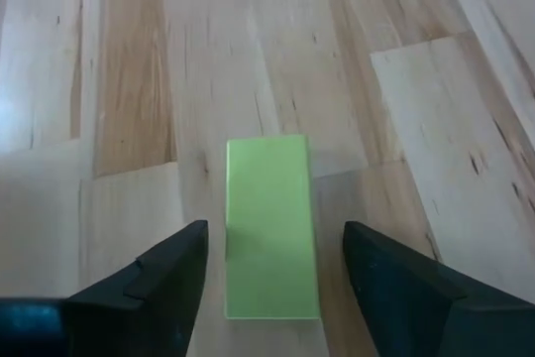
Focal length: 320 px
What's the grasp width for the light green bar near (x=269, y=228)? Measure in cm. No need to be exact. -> 3 centimeters
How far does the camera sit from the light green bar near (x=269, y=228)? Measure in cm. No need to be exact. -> 10 centimeters
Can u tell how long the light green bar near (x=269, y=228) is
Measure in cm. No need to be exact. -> 6 centimeters
